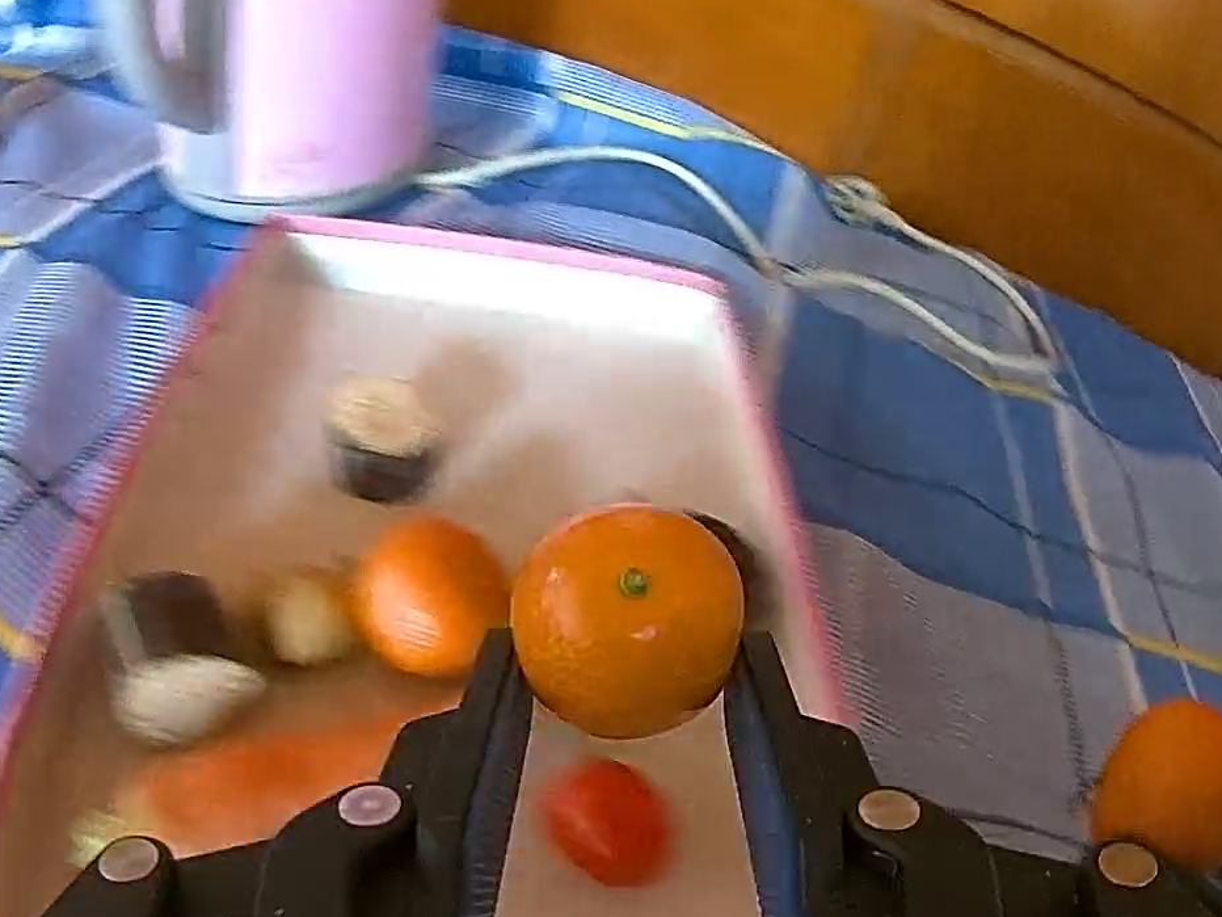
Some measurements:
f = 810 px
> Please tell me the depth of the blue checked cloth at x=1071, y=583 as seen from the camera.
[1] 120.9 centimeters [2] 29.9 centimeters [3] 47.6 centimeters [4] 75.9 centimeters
2
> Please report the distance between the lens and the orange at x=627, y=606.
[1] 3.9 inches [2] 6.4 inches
1
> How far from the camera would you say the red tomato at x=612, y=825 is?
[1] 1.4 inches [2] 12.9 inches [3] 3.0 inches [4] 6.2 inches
4
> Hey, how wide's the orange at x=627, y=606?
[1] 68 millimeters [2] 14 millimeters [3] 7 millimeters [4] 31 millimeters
4
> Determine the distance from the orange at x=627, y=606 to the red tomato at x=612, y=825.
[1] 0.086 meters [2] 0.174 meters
1
